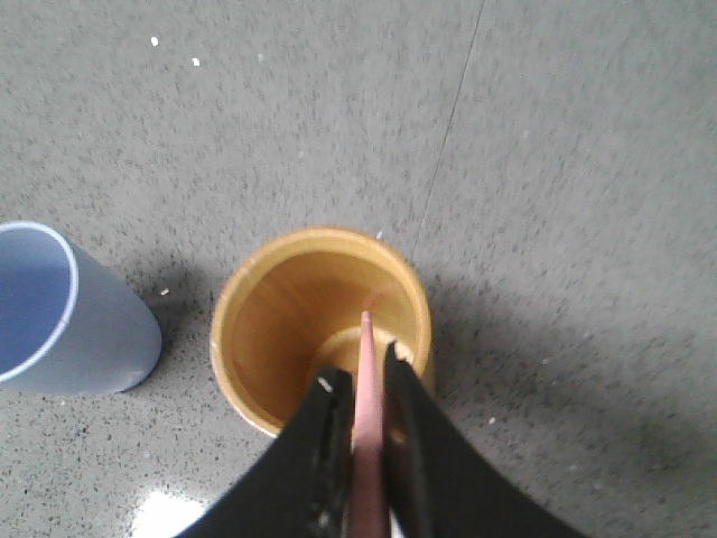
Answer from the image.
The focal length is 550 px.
So how far away from us is the surface at 483,239 in this picture in meters?
Answer: about 0.344 metres
Which is the more distant of the surface at 524,288 and the surface at 35,31?
Answer: the surface at 35,31
Which is nearer to us in this shot, the surface at 89,293 or the surface at 493,27?
Answer: the surface at 89,293
